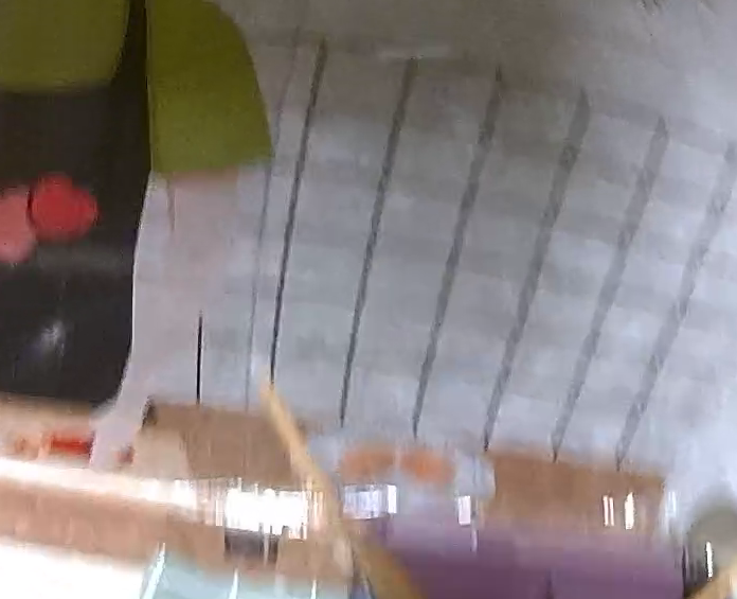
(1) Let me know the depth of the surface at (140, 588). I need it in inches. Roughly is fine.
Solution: 13
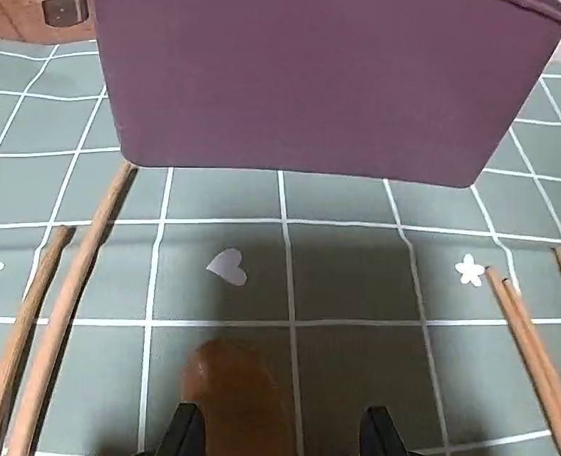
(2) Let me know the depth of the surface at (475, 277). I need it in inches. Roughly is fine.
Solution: 7
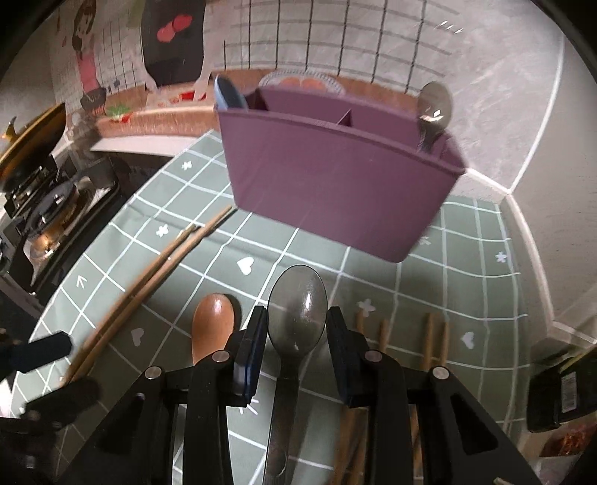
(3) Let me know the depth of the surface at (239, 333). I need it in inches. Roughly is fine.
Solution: 4
